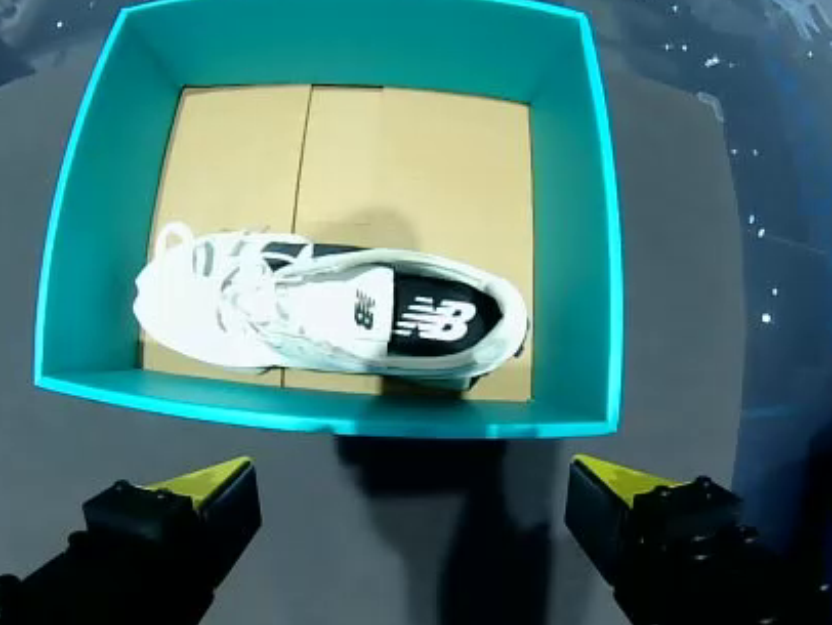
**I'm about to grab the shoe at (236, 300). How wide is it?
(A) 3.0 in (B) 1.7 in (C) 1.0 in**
(A)

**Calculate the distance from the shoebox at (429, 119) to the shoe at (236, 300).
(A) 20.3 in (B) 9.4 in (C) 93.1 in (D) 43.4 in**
(B)

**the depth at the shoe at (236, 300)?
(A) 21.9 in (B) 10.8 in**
(B)

